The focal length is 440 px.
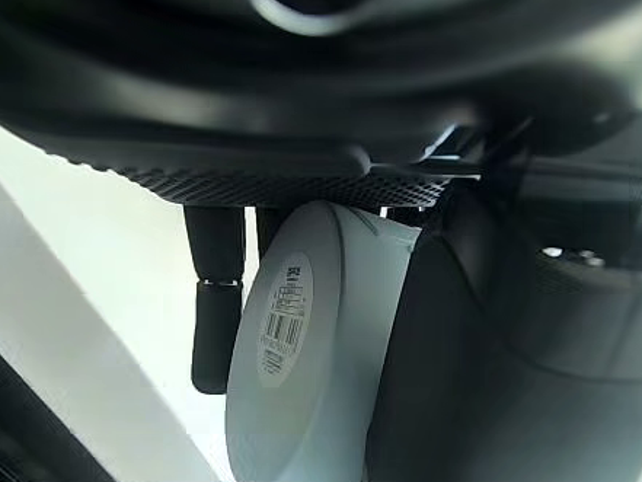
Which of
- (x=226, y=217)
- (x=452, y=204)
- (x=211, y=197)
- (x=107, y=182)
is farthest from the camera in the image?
(x=107, y=182)

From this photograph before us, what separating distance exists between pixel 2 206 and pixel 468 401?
0.170m

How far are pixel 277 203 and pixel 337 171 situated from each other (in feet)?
0.150

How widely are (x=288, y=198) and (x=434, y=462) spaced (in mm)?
68

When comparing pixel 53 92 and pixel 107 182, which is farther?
pixel 107 182

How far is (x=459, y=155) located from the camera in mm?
70

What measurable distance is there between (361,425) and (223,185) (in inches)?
2.30

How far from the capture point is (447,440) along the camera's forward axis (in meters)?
0.061

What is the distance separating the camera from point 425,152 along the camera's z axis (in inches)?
2.50

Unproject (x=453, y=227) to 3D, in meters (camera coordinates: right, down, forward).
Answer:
(0.019, -0.002, 0.064)

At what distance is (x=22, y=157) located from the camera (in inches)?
6.30

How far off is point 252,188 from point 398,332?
1.87 inches

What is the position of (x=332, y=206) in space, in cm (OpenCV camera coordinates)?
(0.3, -0.7, 9.9)

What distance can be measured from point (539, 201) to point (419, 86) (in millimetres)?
21

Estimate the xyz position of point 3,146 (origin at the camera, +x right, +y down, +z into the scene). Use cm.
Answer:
(-11.0, -3.2, 15.8)

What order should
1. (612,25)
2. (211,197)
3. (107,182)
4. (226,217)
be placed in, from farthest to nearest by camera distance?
(107,182)
(226,217)
(211,197)
(612,25)

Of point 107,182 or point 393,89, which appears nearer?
point 393,89

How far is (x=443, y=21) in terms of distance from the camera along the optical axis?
4.8cm

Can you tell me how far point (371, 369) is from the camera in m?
0.083

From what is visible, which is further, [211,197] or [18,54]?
[211,197]

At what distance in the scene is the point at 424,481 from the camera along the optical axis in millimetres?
65

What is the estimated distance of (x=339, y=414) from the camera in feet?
0.271

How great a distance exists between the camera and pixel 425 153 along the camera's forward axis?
0.064 metres
